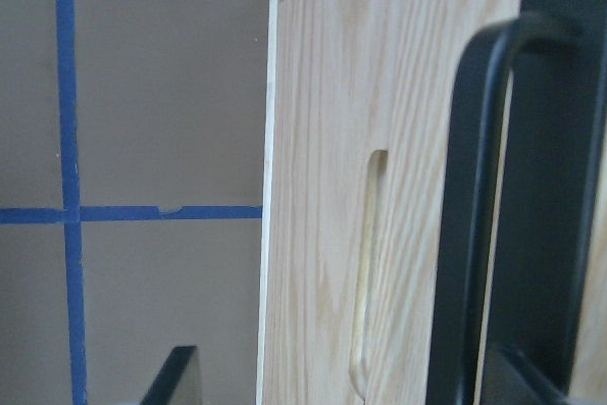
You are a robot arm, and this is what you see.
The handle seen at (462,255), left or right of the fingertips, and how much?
right 1.3 in

